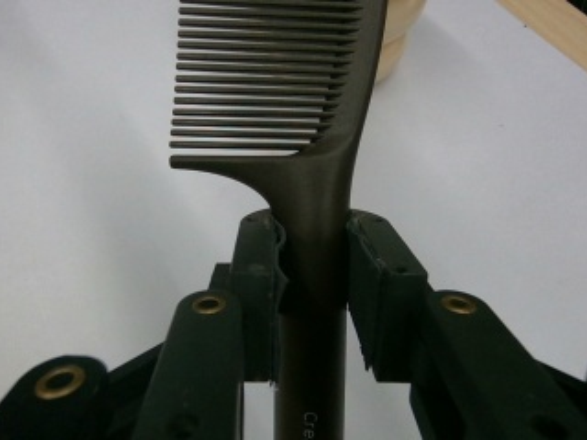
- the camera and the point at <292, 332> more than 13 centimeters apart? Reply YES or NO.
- NO
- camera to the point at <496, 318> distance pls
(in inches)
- Roughly 2.6 inches from the viewpoint.
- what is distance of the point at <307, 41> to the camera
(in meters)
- About 0.097 meters.
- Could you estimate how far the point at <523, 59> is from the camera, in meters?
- I'd say 0.293 meters.
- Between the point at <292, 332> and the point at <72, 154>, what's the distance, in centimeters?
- ~18.4 centimeters
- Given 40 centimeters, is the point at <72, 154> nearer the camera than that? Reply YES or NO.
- YES
